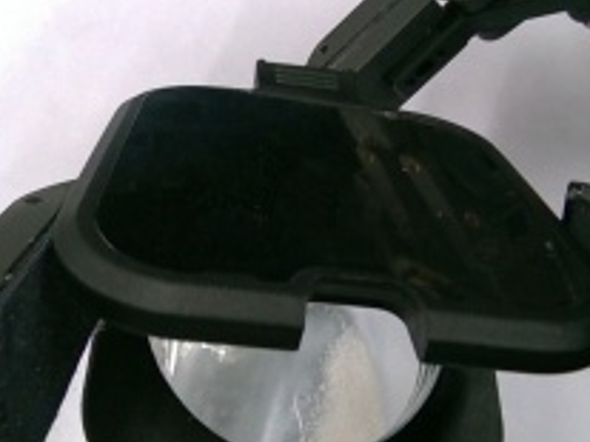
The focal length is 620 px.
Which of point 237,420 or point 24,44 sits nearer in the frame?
point 237,420

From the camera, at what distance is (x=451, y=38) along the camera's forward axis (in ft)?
0.51

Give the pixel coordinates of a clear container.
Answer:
[332,392]

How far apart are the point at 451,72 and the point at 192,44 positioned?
11.0 centimetres

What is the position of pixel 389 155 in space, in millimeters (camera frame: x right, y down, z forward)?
(15, -10, 98)

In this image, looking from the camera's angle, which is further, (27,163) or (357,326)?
(27,163)

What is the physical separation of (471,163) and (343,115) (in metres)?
0.02

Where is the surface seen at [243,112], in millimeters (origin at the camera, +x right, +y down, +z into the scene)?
(-9, -18, 102)

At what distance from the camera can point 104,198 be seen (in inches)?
3.14

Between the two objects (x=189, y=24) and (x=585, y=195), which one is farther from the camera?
(x=189, y=24)

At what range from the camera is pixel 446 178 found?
3.79 inches

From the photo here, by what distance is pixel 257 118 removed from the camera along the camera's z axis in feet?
0.33

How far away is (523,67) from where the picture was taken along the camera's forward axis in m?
0.27

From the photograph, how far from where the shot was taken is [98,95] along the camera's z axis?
23.3 centimetres

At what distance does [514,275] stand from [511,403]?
0.14 metres

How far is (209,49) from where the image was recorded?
253 millimetres

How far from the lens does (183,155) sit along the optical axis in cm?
9.0

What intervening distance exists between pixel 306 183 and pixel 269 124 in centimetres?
1.6
